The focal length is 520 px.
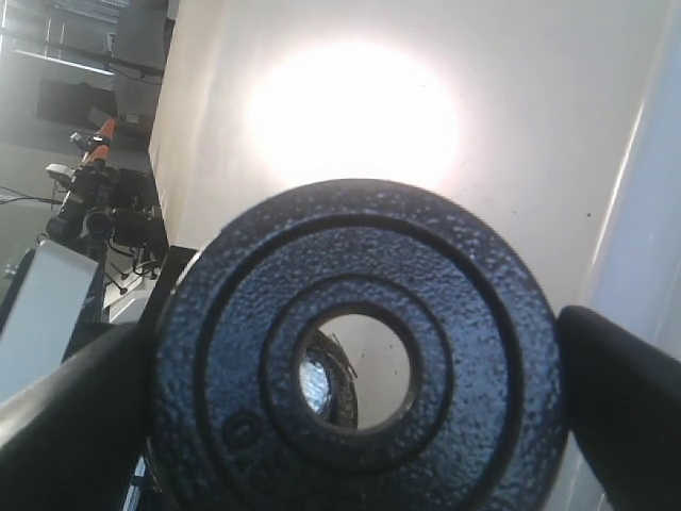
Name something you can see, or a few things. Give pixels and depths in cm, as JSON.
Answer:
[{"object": "black plate", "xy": [468, 320], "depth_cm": 9.4}]

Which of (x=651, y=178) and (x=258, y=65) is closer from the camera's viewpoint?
(x=651, y=178)

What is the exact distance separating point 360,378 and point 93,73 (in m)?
3.20

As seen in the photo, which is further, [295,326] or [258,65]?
[258,65]

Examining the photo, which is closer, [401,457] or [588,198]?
[401,457]

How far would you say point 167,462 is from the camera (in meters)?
0.09

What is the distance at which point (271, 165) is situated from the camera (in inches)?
19.06

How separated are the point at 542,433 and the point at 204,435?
0.06 metres

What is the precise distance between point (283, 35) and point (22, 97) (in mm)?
2657

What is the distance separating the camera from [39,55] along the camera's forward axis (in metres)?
2.76

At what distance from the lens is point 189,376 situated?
0.09m

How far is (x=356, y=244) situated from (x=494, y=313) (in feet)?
0.09

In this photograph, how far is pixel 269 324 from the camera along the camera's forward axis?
0.09 metres

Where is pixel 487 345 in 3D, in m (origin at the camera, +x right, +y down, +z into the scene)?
(0.026, 0.020, 0.094)

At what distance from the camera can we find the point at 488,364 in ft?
0.31

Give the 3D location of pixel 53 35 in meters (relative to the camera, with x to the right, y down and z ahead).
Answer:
(-1.517, -1.040, 2.804)

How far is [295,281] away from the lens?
0.10 m

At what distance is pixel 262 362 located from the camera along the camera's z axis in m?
0.09
